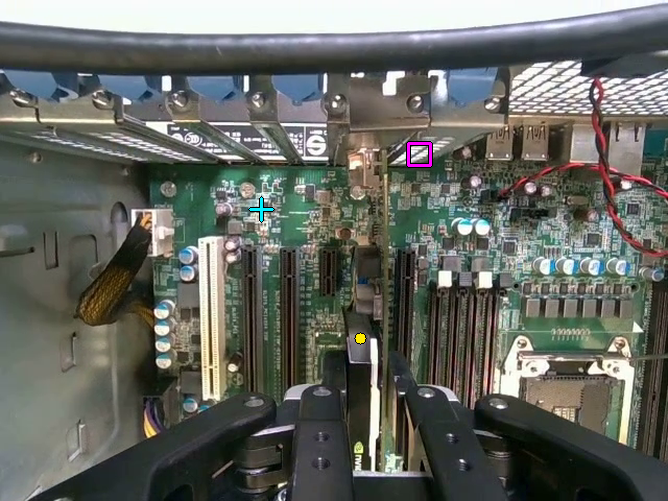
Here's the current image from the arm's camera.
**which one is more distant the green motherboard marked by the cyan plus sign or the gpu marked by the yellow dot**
green motherboard

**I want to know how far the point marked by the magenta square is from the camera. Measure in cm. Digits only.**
15.7

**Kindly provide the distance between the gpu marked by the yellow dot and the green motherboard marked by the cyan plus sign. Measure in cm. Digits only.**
10.0

